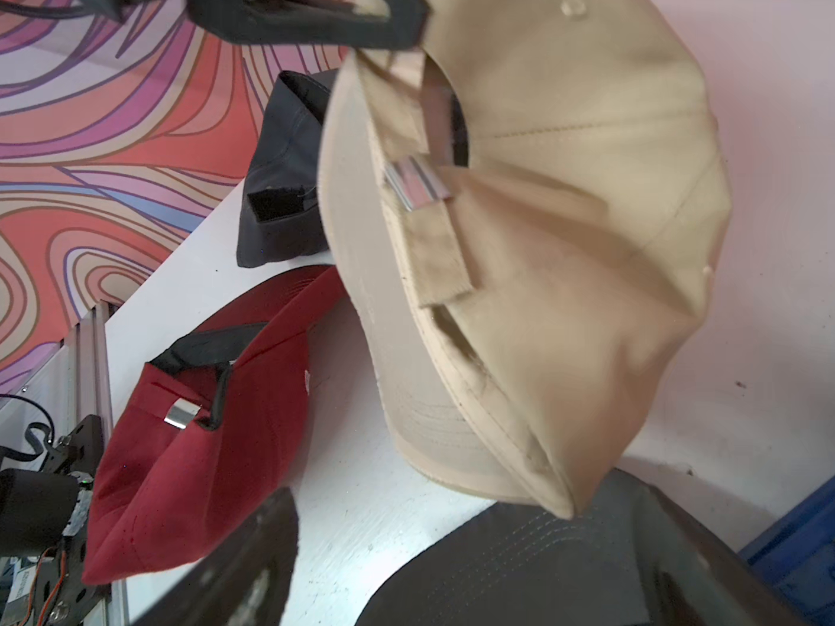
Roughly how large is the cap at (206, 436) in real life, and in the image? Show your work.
Physical size: about 23.2 cm
Edges: (140, 572), (288, 270)
Apparent size = sqrt((288 - 140)^2 + (572 - 270)^2) = 336 px
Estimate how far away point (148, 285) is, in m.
0.55
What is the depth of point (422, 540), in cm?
24.7
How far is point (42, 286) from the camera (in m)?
0.54
